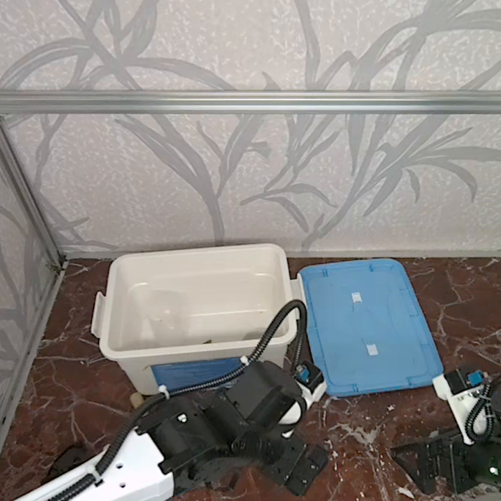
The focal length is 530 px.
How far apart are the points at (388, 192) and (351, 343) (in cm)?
34.9
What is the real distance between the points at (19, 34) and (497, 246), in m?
1.085
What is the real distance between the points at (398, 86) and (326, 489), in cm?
73.0
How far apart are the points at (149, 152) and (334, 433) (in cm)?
66.3
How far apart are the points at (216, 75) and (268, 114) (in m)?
0.121
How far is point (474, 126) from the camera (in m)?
1.037
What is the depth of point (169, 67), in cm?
93.9
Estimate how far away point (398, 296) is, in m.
1.151
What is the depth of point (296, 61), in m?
0.937
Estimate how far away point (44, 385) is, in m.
1.020
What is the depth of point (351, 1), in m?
0.861
